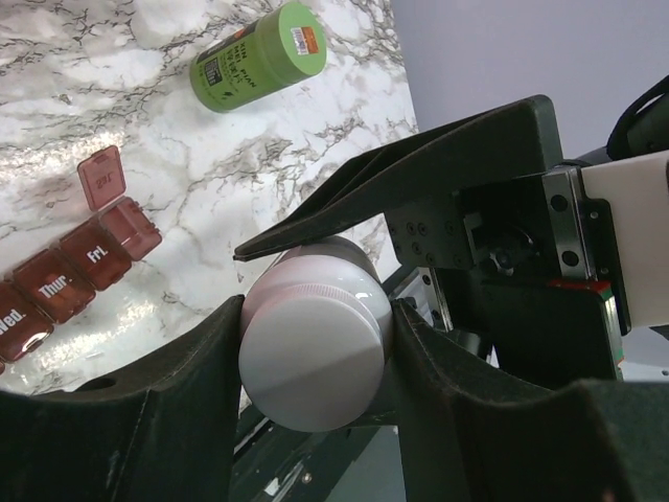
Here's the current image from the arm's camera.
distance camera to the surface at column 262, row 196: 39.1 centimetres
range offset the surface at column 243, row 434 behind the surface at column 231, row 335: 25.4 centimetres
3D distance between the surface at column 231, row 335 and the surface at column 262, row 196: 28.7 centimetres
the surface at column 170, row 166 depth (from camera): 31.8 centimetres
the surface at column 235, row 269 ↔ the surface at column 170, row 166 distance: 10.1 centimetres
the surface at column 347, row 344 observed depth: 10.6 centimetres
